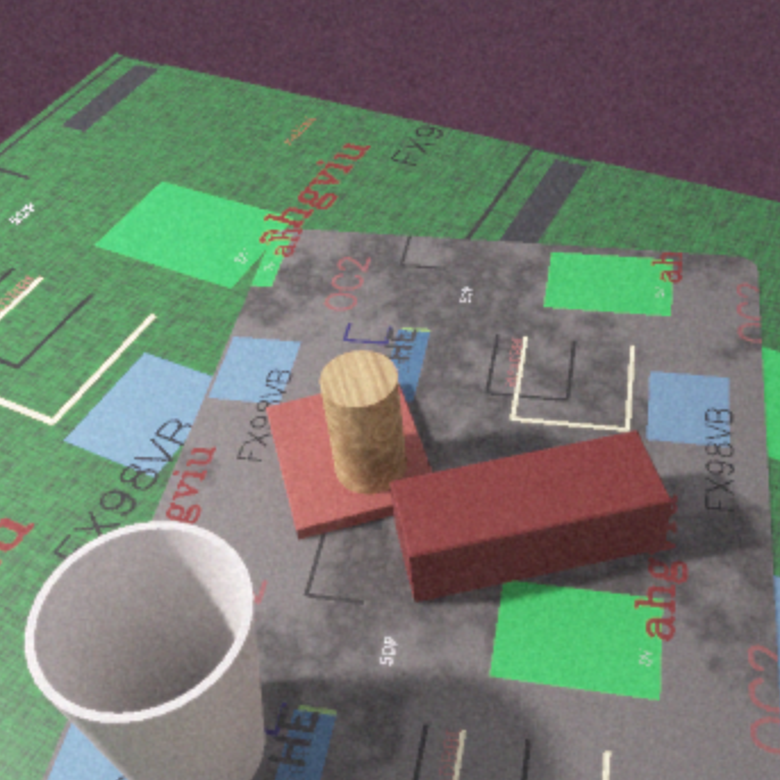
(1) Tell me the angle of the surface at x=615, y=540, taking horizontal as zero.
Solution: 90°
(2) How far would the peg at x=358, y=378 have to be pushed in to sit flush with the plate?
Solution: 61 mm
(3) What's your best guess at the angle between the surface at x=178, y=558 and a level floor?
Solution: 83°
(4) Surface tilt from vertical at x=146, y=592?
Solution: 7°
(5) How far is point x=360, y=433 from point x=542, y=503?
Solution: 86 mm
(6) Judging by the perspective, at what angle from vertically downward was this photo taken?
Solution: 43°
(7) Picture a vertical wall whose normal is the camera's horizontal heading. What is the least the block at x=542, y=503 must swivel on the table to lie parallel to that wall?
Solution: 11°
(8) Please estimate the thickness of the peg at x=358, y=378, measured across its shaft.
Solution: 35 mm
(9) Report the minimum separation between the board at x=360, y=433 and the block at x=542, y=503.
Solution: 8 mm
